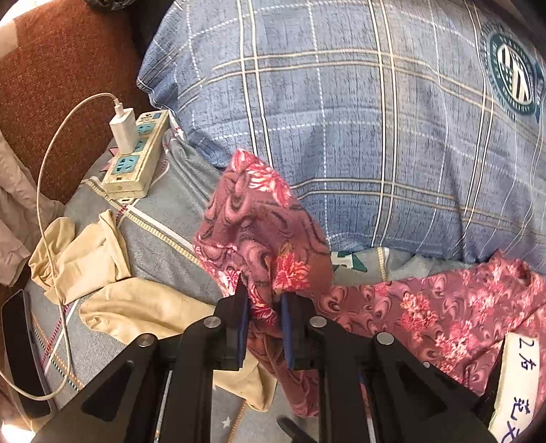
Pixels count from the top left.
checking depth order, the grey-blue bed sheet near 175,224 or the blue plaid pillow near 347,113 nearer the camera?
The blue plaid pillow.

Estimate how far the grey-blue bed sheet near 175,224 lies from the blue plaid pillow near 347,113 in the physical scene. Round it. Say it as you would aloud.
Nine inches.

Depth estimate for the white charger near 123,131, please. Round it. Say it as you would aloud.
Nine inches.

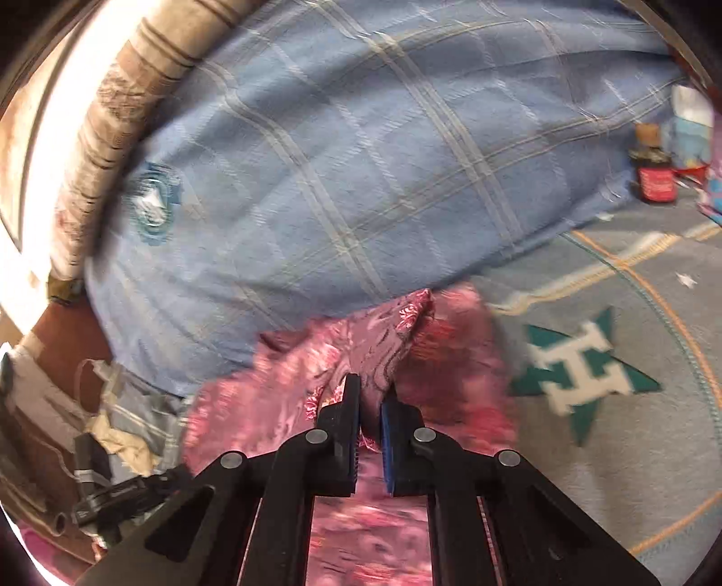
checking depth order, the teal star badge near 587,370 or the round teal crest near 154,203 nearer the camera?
The teal star badge.

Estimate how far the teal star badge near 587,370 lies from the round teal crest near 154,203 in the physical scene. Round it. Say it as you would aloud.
Twenty-one inches.

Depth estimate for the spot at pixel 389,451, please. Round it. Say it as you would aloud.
Three inches.

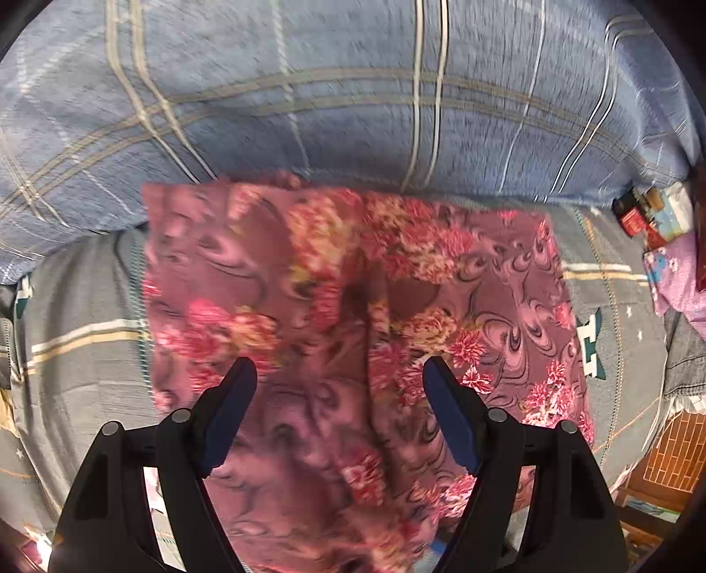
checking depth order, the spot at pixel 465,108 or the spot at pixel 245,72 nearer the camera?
The spot at pixel 245,72.

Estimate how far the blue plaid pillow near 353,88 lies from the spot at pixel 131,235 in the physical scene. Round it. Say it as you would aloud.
Eight inches.

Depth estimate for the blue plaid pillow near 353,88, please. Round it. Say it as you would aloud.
Four inches.

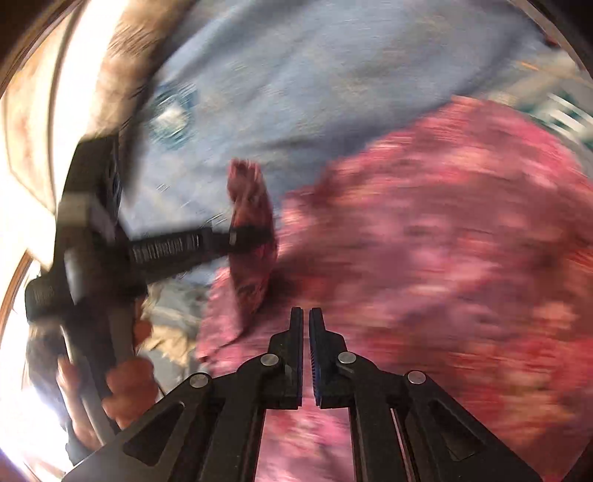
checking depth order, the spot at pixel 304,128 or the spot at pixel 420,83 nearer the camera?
The spot at pixel 420,83.

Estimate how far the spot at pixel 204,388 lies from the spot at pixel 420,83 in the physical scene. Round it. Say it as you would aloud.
Thirteen inches.

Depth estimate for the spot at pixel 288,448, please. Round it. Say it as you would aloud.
Four inches.

